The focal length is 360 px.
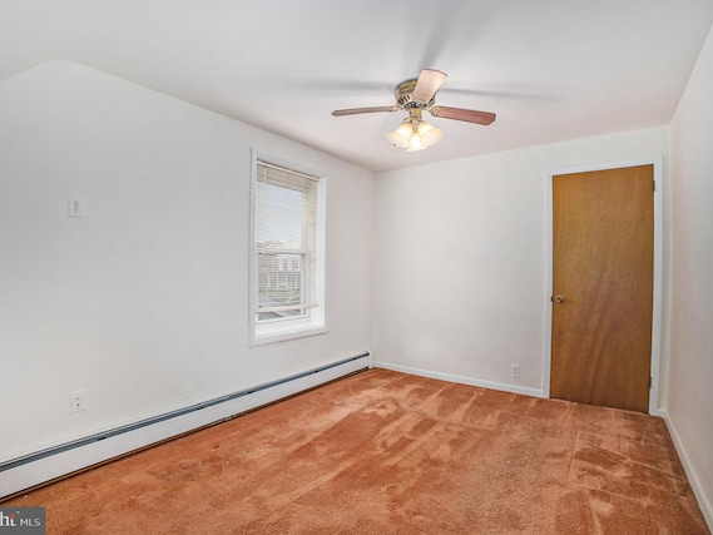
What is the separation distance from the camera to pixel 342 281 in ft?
13.3

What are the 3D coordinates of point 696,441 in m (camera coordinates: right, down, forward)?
(1.84, 0.94, 1.95)

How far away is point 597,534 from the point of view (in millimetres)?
1615

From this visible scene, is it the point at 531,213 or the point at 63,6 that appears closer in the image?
the point at 63,6

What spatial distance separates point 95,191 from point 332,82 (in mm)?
1576

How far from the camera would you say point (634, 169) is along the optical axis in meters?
3.01

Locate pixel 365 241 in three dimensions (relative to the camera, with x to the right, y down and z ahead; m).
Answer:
(0.11, -0.32, 4.37)

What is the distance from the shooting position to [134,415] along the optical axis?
7.71 ft

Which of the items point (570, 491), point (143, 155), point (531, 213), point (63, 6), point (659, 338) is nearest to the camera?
point (63, 6)

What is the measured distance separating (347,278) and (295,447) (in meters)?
2.04

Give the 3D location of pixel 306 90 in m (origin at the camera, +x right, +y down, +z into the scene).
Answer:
(-0.33, -1.16, 2.38)

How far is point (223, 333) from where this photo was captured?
285 cm

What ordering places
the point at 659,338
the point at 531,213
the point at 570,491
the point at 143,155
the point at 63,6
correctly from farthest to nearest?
1. the point at 531,213
2. the point at 659,338
3. the point at 143,155
4. the point at 570,491
5. the point at 63,6

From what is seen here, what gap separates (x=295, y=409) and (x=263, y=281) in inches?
44.9

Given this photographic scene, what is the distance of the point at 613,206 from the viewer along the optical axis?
10.1 feet

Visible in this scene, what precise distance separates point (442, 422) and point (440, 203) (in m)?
2.25

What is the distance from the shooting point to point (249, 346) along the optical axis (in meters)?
3.03

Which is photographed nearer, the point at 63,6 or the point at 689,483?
the point at 63,6

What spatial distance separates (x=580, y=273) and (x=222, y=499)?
3214 millimetres

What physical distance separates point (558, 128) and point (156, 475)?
12.3 feet

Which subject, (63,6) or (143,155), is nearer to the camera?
(63,6)

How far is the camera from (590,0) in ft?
5.04

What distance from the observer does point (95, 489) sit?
1925mm
